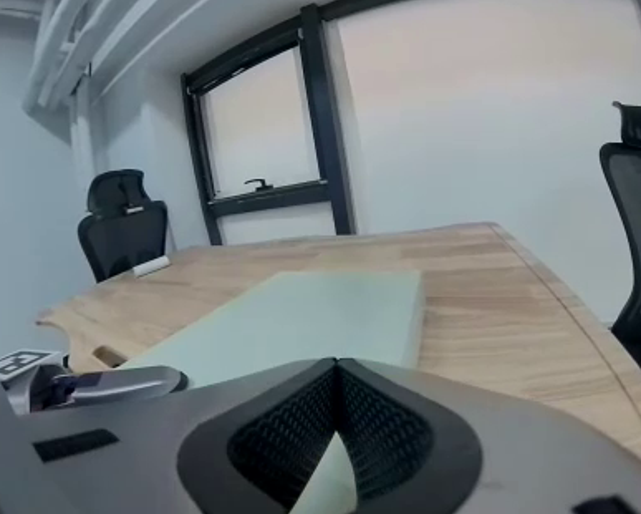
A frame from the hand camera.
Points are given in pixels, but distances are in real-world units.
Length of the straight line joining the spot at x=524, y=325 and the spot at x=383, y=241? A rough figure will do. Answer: 49 cm.
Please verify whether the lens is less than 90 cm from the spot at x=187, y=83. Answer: No.
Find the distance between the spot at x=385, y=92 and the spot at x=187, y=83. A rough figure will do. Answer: 126 cm.
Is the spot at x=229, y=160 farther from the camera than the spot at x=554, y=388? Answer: Yes.
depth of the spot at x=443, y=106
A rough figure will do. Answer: 87 cm.
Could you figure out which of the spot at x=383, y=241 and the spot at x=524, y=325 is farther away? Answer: The spot at x=383, y=241.
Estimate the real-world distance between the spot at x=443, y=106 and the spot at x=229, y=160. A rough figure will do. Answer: 120 cm.
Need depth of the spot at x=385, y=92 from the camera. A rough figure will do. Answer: 95 cm.
